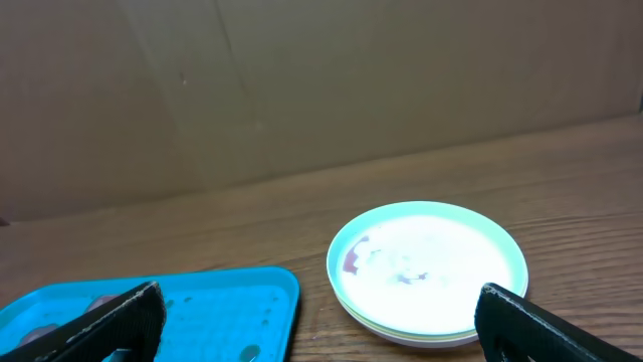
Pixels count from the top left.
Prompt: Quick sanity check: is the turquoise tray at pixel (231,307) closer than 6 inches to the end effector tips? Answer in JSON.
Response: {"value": false}

